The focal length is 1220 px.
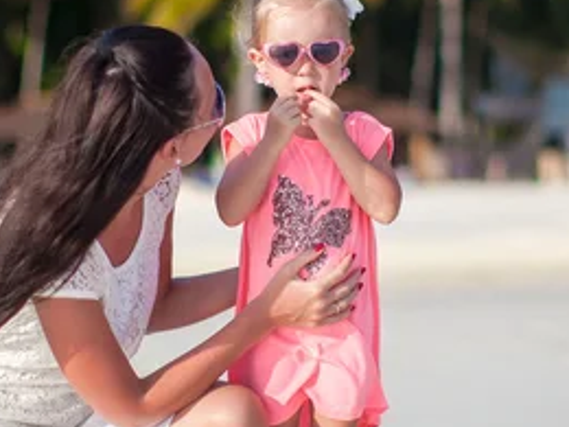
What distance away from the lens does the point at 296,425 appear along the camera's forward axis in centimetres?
268

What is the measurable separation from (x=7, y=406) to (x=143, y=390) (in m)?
0.30

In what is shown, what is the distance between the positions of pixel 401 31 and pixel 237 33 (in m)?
35.2

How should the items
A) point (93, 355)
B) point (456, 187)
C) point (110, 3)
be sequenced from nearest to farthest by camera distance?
point (93, 355) < point (456, 187) < point (110, 3)

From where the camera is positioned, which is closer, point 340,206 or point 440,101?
point 340,206

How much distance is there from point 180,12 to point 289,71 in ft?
86.0

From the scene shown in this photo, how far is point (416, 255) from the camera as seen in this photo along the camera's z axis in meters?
11.9

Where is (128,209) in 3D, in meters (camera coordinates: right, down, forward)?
(-0.33, -0.01, 2.55)

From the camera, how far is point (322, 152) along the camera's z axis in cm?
272

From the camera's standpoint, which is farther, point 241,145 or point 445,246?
point 445,246

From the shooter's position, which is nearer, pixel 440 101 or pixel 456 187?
pixel 456 187

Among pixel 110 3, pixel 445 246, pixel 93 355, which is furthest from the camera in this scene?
pixel 110 3

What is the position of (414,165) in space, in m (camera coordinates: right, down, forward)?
(3.49, -1.29, 32.50)

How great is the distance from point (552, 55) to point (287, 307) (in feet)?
126

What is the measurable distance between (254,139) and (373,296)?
0.44 meters

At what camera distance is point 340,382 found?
8.43 feet

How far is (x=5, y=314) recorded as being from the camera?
239cm

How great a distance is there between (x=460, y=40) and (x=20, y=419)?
33295mm

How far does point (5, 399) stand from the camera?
2.54m

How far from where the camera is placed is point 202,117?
251 cm

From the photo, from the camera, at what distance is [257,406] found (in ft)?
8.31

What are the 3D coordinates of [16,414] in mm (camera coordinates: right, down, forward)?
(-558, 419, 2550)

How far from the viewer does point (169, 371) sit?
2.46 meters
